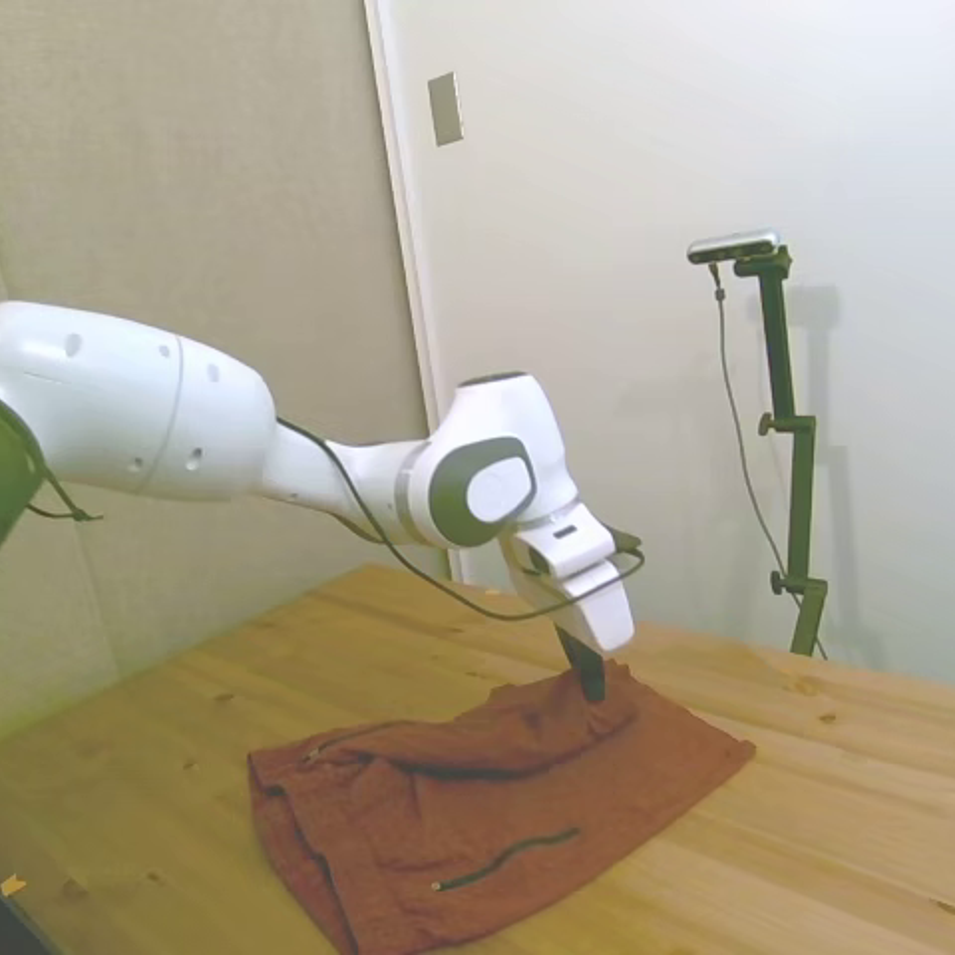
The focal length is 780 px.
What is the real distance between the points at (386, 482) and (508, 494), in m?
0.11
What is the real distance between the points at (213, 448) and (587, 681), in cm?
45.5
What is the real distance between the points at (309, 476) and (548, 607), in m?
0.28
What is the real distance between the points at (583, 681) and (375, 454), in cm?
31.4
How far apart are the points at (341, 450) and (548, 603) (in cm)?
25.5
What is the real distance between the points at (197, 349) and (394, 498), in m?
0.22
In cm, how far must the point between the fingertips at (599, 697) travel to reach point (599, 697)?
1.1
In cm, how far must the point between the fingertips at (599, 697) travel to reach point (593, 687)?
2.5
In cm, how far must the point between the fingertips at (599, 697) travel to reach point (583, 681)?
2.8
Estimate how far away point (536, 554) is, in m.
0.69
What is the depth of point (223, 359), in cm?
50.7
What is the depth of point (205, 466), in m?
0.49
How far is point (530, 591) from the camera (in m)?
0.81
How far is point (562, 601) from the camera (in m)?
0.73
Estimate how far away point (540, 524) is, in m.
0.70
